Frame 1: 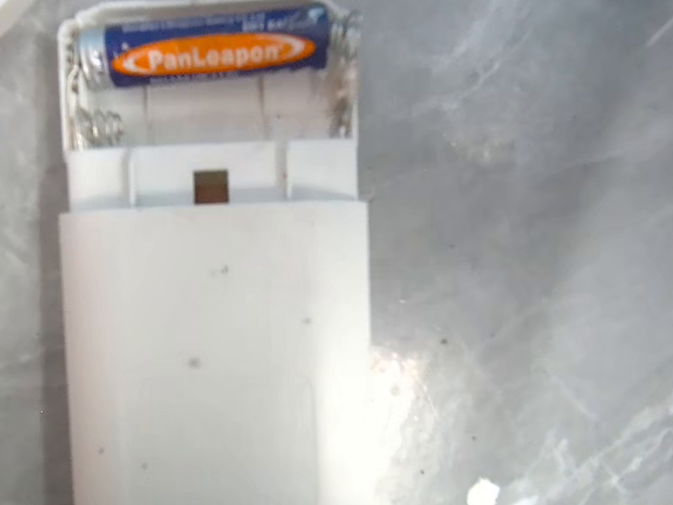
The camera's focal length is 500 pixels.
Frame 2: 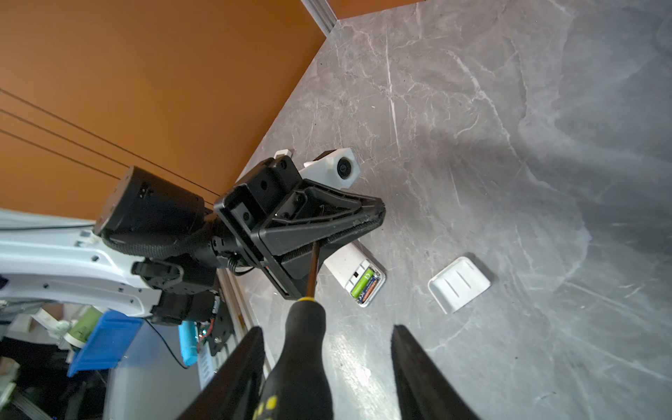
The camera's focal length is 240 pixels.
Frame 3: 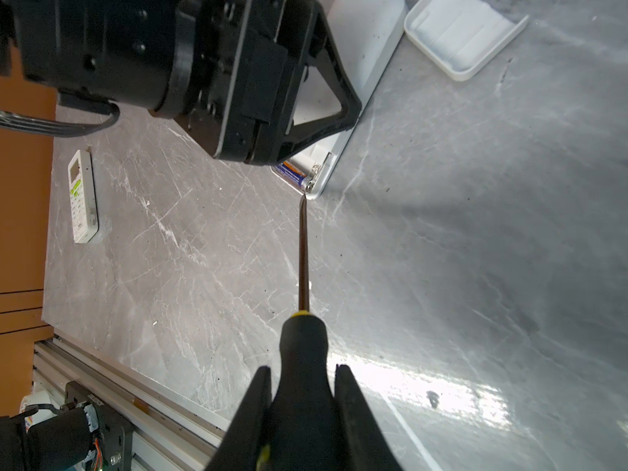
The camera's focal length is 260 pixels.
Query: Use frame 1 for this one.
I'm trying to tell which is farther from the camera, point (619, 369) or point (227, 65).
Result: point (619, 369)
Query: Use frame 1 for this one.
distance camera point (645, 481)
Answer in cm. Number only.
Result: 13.8
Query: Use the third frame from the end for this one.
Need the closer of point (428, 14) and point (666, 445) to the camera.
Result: point (428, 14)
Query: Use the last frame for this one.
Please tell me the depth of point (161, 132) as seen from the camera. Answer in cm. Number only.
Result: 31.7
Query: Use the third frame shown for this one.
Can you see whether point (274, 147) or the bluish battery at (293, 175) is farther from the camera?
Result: bluish battery at (293, 175)
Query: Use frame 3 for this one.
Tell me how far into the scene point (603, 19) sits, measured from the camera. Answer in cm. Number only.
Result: 12.7
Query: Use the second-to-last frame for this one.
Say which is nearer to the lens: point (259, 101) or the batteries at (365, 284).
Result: batteries at (365, 284)
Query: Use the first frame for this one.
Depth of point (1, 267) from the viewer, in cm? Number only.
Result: 8.4
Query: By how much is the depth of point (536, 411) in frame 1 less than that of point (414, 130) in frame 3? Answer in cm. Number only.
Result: 4.1
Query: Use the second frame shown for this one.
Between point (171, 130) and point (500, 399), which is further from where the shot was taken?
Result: point (171, 130)
